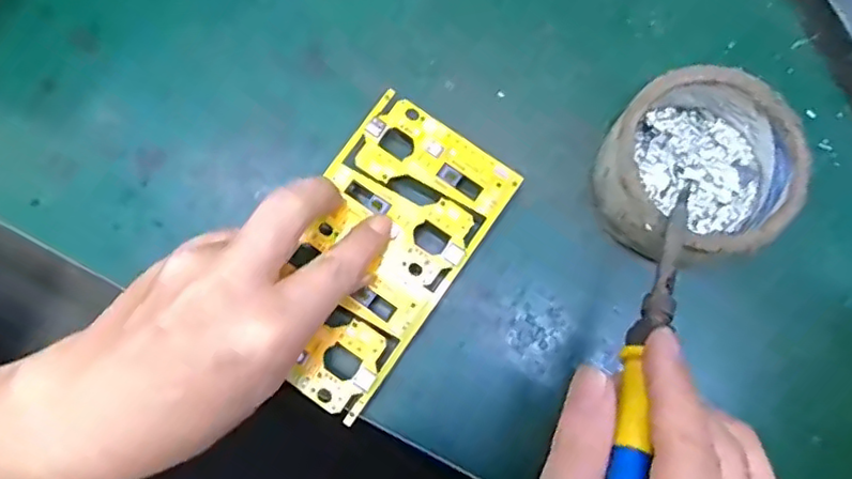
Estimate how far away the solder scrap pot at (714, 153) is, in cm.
31.2
